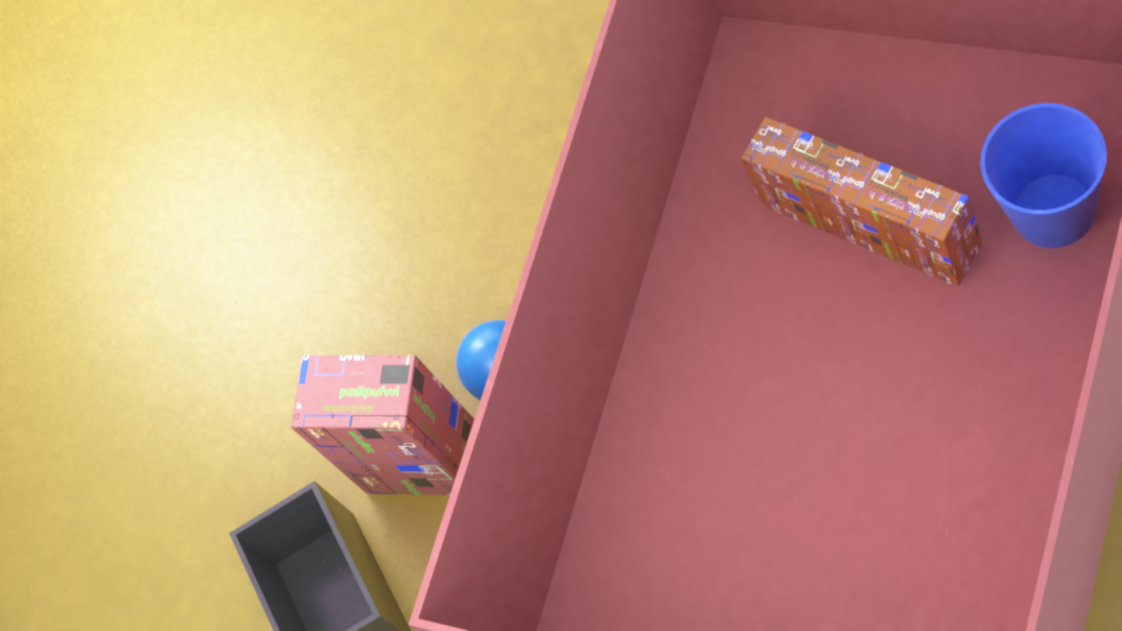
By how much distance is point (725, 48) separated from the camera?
1833mm

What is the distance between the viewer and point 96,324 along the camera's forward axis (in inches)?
75.16

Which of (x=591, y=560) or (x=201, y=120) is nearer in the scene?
(x=591, y=560)

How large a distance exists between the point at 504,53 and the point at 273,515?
1.509 ft

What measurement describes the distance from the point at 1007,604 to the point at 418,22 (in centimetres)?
73.1

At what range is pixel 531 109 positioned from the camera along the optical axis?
1.868m

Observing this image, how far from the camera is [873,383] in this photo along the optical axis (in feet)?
5.511

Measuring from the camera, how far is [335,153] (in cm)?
190.7

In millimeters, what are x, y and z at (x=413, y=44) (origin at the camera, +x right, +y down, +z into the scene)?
(-128, -236, 1928)

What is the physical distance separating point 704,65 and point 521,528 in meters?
0.440

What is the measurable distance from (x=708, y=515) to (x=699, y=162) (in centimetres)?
30.1

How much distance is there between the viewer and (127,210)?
1947 mm

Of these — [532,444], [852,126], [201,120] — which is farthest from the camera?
[201,120]

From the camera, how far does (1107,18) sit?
1.666 metres

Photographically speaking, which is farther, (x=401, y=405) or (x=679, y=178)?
(x=679, y=178)

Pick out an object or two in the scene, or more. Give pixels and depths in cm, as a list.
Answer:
- cup (1046, 172): 169.8 cm

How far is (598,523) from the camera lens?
1.700 m

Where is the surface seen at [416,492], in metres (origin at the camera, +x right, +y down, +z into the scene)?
(-0.114, 0.139, 1.750)
